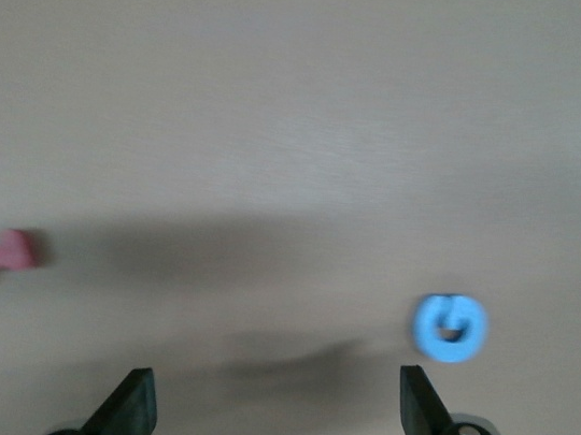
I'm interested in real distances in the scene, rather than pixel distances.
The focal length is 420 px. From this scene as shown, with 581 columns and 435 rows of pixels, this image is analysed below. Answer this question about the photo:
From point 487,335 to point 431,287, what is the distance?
0.037 m

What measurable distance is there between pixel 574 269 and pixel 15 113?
261mm

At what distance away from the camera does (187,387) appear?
18.3cm

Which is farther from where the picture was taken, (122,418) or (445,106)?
(445,106)

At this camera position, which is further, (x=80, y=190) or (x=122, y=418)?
(x=80, y=190)

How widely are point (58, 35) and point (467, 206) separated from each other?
193mm

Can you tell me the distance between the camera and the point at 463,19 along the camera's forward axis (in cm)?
18.8

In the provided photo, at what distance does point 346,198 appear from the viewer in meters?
0.186

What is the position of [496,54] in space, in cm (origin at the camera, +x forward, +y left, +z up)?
(19.0, -9.6, 7.6)

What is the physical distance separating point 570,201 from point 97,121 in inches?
8.63

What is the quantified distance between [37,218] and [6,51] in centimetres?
7.0

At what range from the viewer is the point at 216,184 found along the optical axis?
0.182 metres

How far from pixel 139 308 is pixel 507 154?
0.181 metres

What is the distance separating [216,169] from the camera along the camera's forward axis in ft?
0.596

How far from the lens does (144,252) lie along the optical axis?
7.10 inches

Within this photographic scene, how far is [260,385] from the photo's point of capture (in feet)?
0.608

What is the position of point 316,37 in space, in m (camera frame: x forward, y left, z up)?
(0.184, -0.012, 0.080)

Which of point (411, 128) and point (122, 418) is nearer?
point (122, 418)

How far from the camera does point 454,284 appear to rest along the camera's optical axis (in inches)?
7.52

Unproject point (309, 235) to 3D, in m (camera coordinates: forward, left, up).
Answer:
(0.185, -0.008, -0.008)

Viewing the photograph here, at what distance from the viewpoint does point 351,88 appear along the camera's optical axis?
0.185m
